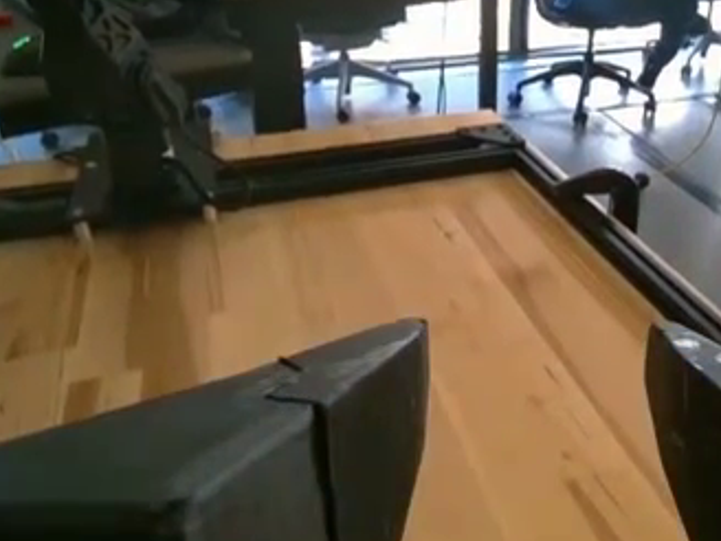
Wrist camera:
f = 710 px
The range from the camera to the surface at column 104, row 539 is 4 cm.
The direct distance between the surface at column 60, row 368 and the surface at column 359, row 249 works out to 24 cm.
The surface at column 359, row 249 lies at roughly 62 cm from the camera.
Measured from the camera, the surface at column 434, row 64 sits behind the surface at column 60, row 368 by 301 cm.
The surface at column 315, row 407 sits 7 cm from the camera.
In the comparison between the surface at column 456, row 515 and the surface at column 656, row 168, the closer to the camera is the surface at column 456, row 515.
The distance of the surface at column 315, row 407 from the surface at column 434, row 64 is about 364 cm.
